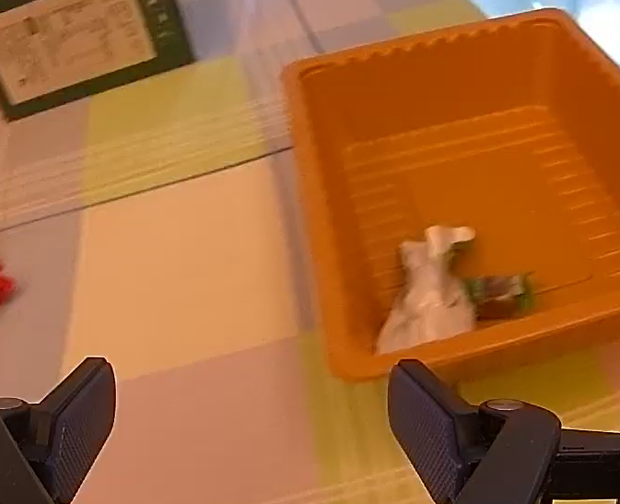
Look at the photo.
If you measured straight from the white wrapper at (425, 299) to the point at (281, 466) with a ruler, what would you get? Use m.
around 0.110 metres
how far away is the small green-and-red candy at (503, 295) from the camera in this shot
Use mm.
around 357 millimetres
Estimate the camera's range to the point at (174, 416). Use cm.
around 36.3 centimetres
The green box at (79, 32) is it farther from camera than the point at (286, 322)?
yes
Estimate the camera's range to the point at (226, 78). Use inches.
around 23.8 inches
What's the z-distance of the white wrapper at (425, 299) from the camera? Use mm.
around 350 millimetres
